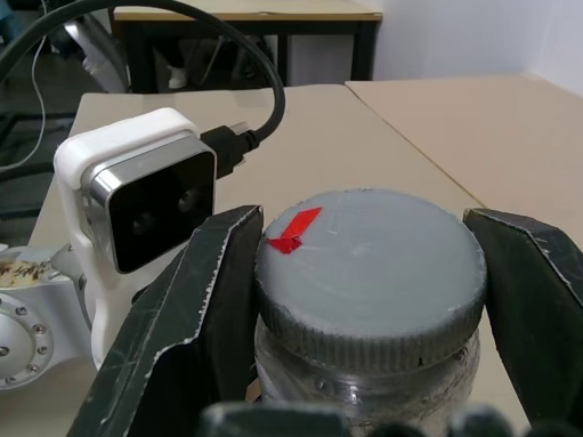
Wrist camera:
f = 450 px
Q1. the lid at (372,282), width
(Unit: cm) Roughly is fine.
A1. About 4 centimeters

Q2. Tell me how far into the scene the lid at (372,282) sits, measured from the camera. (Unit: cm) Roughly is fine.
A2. About 8 centimeters

